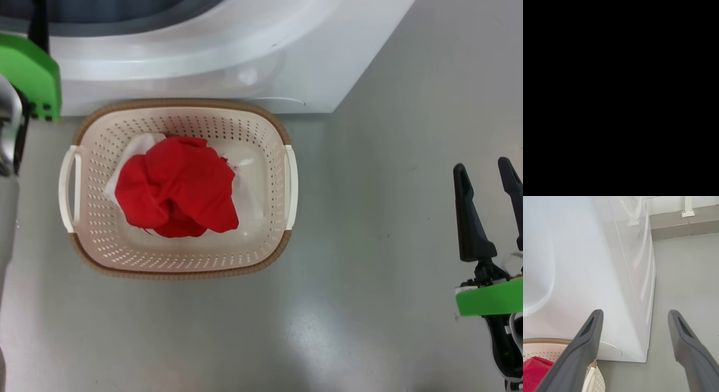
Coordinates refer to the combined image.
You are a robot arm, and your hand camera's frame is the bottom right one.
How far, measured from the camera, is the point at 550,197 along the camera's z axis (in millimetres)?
195

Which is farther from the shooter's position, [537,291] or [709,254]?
[709,254]

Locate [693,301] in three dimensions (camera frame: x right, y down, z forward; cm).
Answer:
(27.1, 2.7, 60.1)

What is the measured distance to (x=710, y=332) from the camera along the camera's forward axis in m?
0.488

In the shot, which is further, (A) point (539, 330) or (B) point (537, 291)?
(A) point (539, 330)

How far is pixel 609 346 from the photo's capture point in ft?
1.343

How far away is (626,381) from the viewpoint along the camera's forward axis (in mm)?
446

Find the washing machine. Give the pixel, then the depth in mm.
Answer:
(577, 251), 237 mm

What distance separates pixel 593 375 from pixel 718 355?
34.2 centimetres

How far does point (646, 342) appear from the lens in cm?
45.6

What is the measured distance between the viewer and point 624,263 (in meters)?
0.292

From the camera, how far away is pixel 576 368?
67 mm

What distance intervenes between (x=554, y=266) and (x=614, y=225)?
11.1 cm

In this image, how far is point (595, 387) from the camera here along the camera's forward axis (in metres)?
0.352

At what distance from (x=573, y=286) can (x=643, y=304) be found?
212 mm

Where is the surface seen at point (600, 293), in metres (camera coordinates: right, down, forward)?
(-0.036, 0.000, 0.287)

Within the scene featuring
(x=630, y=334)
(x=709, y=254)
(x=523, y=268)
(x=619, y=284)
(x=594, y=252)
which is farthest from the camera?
(x=709, y=254)

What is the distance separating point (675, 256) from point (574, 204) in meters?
0.744
